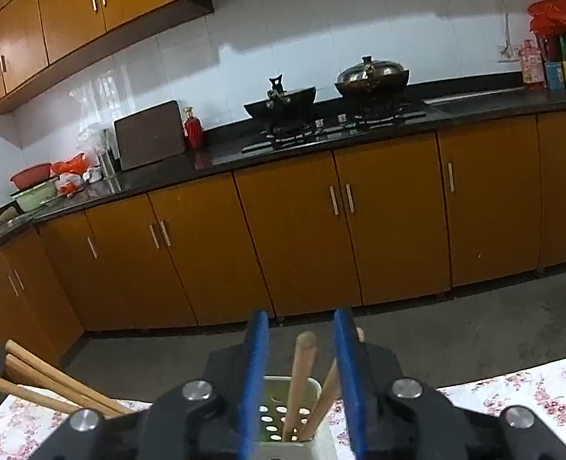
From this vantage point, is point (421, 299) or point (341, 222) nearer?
point (341, 222)

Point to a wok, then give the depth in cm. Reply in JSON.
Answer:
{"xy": [282, 102], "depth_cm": 139.3}

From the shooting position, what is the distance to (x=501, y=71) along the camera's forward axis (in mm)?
1541

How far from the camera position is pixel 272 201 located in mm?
1407

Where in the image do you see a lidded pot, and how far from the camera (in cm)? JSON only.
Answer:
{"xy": [371, 77], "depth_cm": 134.8}

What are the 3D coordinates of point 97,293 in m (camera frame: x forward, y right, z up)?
(1.732, -0.951, -0.324)

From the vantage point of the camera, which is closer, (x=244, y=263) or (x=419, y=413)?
(x=419, y=413)

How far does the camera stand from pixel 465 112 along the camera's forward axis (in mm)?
1220

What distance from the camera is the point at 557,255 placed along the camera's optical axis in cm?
130.0

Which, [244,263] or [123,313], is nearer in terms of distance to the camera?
[244,263]

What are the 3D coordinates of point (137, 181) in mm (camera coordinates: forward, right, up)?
(1593, -657, 217)

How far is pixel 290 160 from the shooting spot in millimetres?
1339

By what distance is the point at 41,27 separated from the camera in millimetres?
1442

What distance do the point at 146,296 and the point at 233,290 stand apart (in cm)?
45.0

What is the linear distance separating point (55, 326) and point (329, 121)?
1.678 m

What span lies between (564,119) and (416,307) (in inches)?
39.18

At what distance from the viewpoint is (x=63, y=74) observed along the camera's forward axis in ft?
5.899

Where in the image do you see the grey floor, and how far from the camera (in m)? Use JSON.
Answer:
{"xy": [486, 324], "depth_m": 1.252}

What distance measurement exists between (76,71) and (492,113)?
219.3 centimetres

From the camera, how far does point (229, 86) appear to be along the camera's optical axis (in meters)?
1.809
